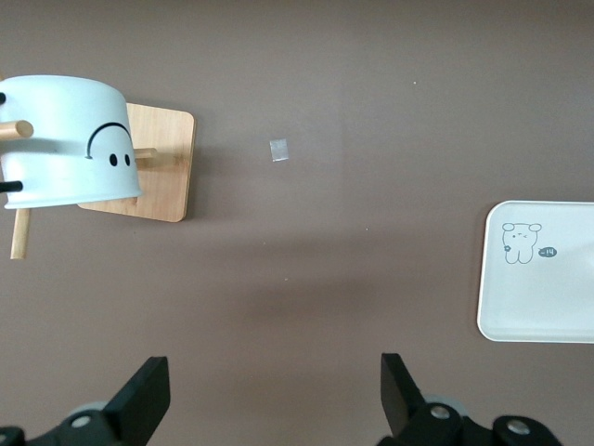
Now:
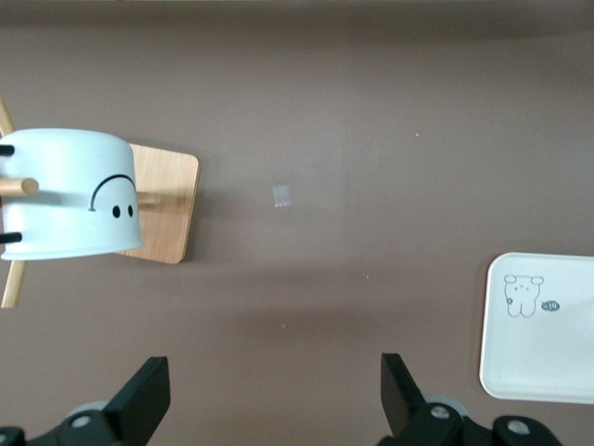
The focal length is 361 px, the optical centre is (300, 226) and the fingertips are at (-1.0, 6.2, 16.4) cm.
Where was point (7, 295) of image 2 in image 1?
[15, 246]
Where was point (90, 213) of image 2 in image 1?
[87, 160]
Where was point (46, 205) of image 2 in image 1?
[44, 153]
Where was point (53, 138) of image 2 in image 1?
[45, 85]
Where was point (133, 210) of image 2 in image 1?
[130, 159]
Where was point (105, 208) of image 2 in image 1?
[102, 156]
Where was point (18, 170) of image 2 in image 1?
[11, 117]
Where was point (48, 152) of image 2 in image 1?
[41, 99]
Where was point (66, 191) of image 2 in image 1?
[62, 139]
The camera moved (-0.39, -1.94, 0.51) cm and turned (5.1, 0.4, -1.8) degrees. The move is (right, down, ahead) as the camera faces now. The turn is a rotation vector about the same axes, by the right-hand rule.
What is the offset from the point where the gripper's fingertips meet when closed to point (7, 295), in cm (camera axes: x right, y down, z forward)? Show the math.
Match in image 1: (15, 246)
Lens distortion: small
Without the rotation = (15, 246) rotated by (-5.1, -0.4, 1.8) degrees = (8, 270)
Shift in y = 270 - 295 = -25 px
Pixels from centre = 270 - 226 = 44 px
Depth = (focal length * move down - pixels from centre * move ahead) / shift = (361 * (-1.94) - 44 * 0.51) / (-25) = (-700.34 - 22.44) / (-25) = -722.78 / (-25) = 28.9 cm
Right of the camera ~ -23.7 cm
Down from the camera ~ 5.5 cm
From the fingertips = (right, down, depth) - fingertips = (-23.7, 5.5, 28.9) - (-1.0, 6.2, 16.4) = (-22.7, -0.7, 12.5) cm
Between the fingers? no
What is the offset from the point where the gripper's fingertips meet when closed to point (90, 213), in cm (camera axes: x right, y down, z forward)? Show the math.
Match in image 1: (87, 160)
Lens distortion: small
Without the rotation = (87, 160) rotated by (-5.1, -0.4, 1.8) degrees = (88, 186)
Shift in y = 186 - 213 = -27 px
Pixels from centre = 186 - 226 = -40 px
Depth = (focal length * move down - pixels from centre * move ahead) / shift = (361 * (-1.94) - (-40) * 0.51) / (-27) = (-700.34 - (-20.4)) / (-27) = -679.94 / (-27) = 25.2 cm
Right of the camera ~ -14.8 cm
Down from the camera ~ -1.0 cm
From the fingertips = (right, down, depth) - fingertips = (-14.8, -1.0, 25.2) - (-1.0, 6.2, 16.4) = (-13.8, -7.2, 8.8) cm
Between the fingers? no
